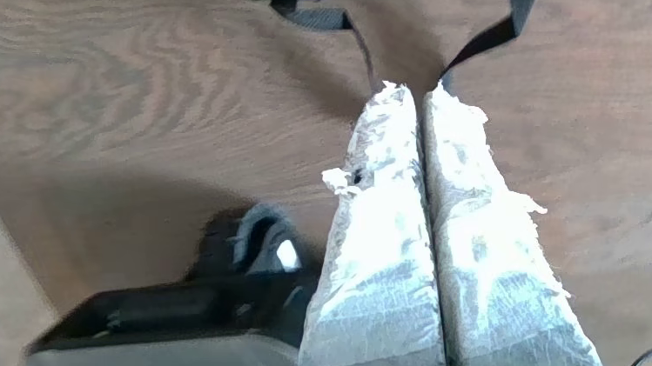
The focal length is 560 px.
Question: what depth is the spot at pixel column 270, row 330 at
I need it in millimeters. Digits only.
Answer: 431

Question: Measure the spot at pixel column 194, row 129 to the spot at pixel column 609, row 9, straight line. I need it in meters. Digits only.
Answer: 0.455

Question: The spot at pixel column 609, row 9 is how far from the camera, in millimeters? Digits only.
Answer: 469

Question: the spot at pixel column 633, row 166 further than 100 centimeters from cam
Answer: no

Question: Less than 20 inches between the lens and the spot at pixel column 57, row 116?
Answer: no

